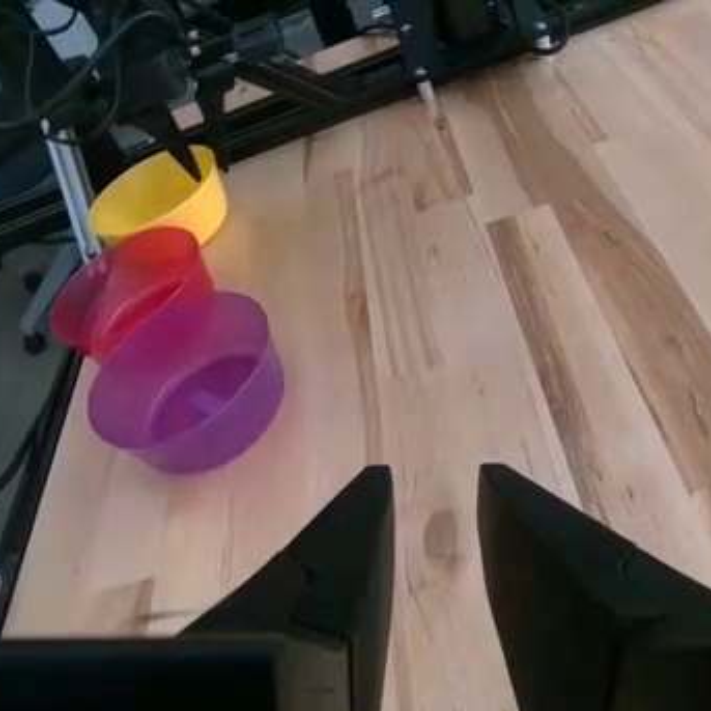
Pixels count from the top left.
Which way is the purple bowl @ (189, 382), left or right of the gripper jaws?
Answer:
left
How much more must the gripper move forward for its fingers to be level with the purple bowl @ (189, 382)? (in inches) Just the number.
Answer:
12.9
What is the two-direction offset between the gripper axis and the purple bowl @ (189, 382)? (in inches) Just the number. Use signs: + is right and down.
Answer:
-5.5, 4.2
